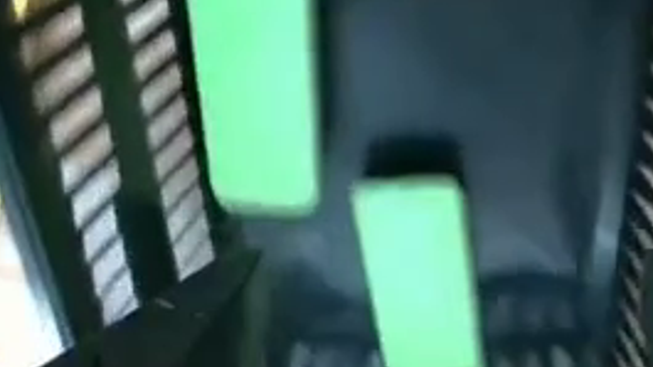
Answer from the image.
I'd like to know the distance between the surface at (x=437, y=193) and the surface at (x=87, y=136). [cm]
6 cm.
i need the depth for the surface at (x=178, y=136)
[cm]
16 cm.
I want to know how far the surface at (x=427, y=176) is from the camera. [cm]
17 cm.
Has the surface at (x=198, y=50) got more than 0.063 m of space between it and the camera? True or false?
True.
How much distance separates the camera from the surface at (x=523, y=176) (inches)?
6 in.
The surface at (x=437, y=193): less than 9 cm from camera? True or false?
False.
